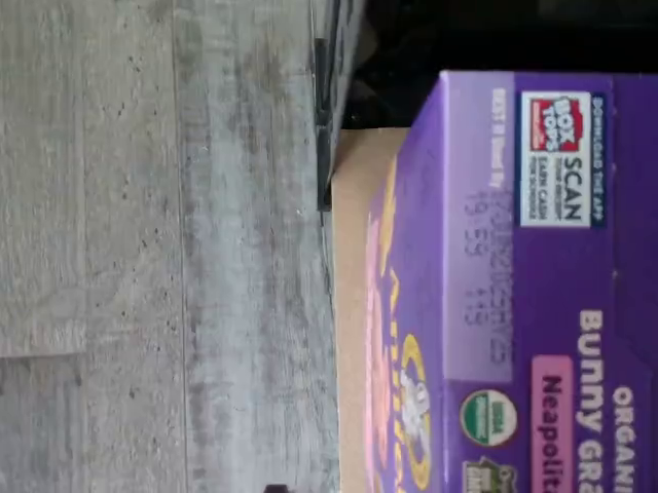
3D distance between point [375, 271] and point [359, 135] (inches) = 4.5
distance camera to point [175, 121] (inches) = 15.2
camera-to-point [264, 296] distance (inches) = 15.1
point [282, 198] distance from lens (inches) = 15.3
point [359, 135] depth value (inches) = 12.5
